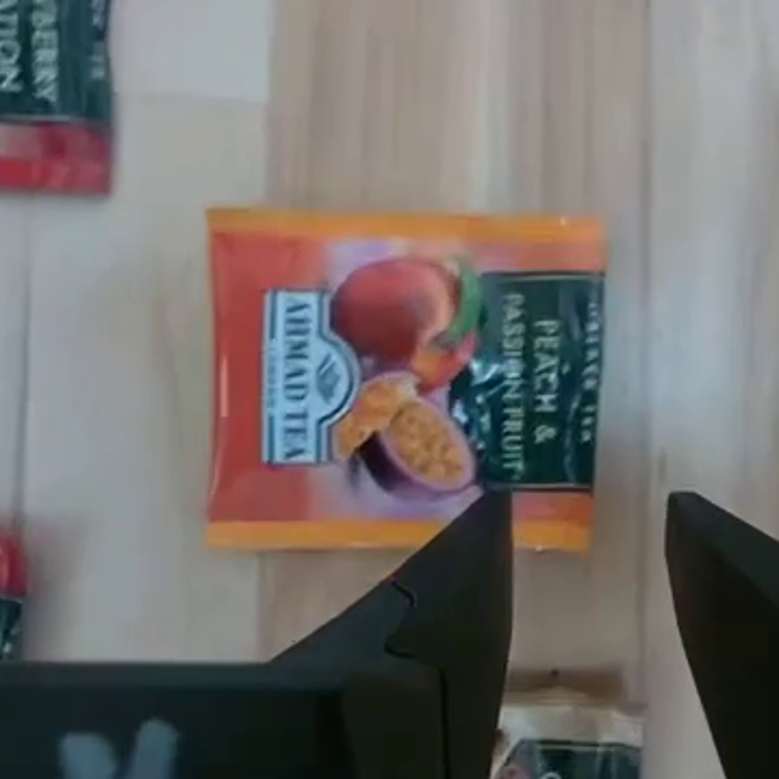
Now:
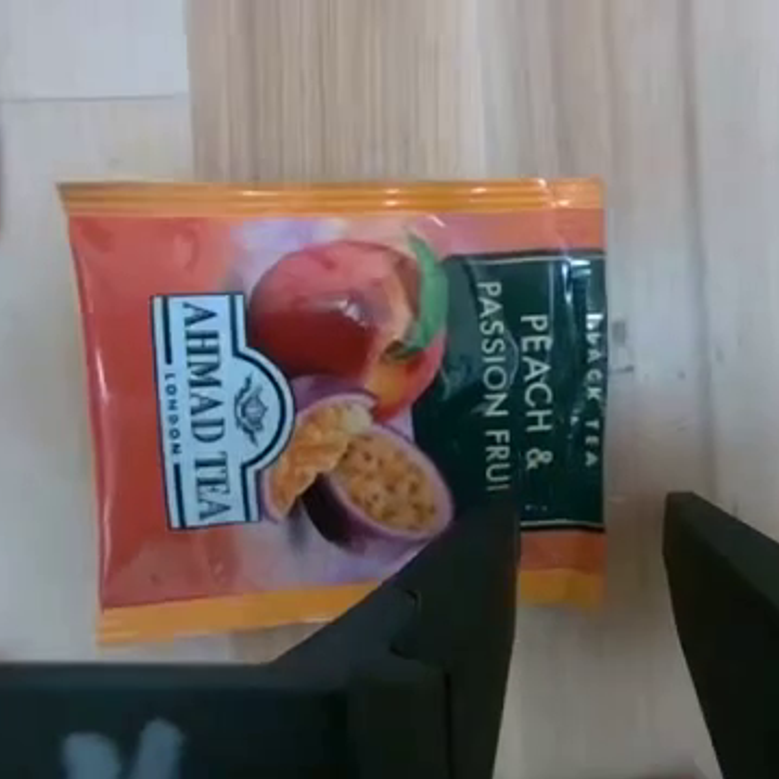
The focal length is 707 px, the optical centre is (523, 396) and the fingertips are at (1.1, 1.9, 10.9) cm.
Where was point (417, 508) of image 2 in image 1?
[446, 465]
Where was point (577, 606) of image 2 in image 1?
[571, 550]
